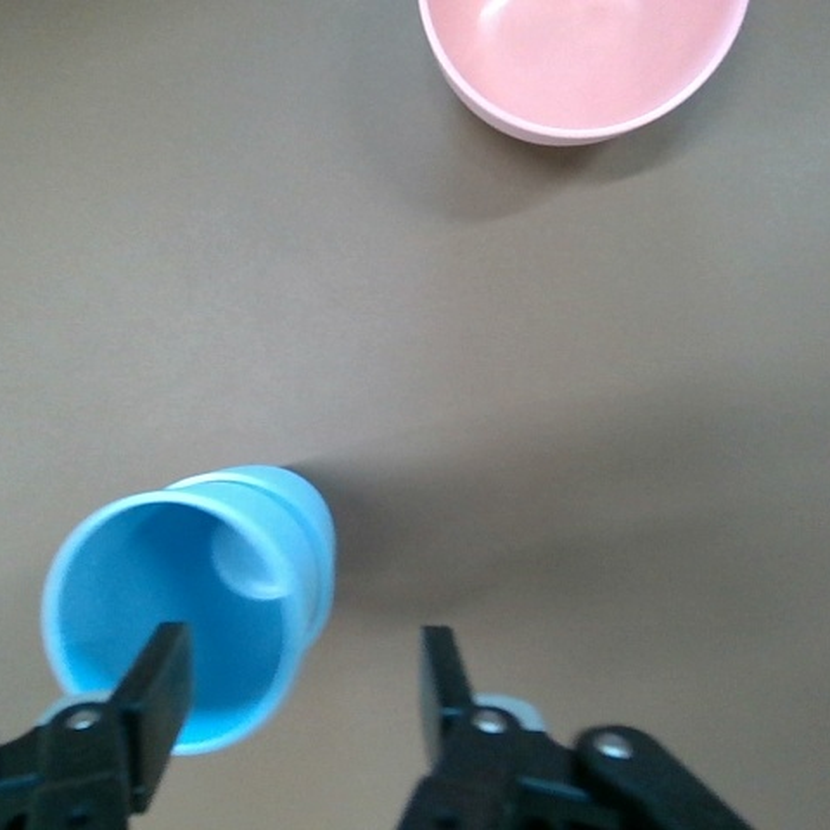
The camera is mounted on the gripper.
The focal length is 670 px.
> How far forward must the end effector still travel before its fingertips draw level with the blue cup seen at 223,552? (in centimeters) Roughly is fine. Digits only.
14
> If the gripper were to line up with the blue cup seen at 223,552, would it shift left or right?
left
